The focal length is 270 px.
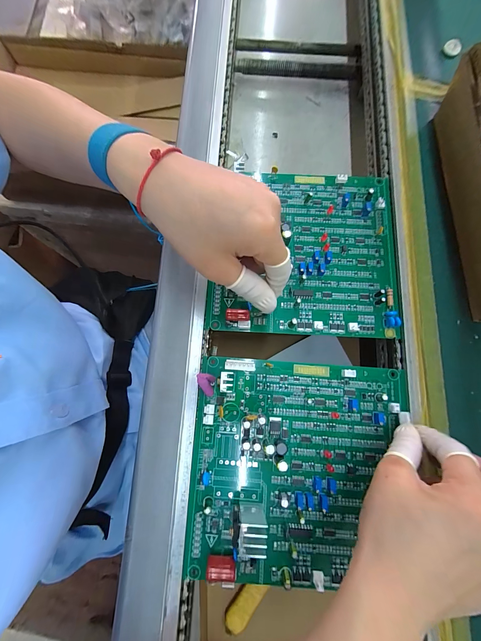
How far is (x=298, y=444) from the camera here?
9.31 inches

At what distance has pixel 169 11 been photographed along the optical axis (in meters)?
0.585

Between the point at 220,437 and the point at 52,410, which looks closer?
the point at 52,410

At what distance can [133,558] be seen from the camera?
213mm

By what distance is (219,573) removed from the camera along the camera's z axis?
0.203 meters

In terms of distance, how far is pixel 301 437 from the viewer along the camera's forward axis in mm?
238

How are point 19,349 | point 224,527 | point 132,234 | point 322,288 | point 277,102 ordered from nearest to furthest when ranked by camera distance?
1. point 19,349
2. point 224,527
3. point 322,288
4. point 277,102
5. point 132,234

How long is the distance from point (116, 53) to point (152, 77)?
6.3 centimetres

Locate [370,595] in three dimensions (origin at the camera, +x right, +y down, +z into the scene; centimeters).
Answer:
(7.3, 15.4, 14.9)

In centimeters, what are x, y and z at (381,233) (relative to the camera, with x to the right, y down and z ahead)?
(14.7, -9.0, 27.9)

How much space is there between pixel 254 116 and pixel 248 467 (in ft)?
1.705

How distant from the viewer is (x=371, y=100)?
1.157 ft

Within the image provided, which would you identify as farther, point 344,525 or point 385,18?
point 385,18

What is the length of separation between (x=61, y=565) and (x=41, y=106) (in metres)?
0.480

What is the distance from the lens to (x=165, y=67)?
466 millimetres

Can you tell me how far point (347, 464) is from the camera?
233 millimetres

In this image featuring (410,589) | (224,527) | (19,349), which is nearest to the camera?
(410,589)

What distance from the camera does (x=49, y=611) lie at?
0.441 meters

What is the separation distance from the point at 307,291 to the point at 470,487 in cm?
18.0

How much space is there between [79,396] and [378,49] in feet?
1.725

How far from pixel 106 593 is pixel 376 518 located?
613 mm

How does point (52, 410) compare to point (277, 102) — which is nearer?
point (52, 410)

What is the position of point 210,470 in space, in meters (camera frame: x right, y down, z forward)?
(-0.026, 0.130, 0.232)
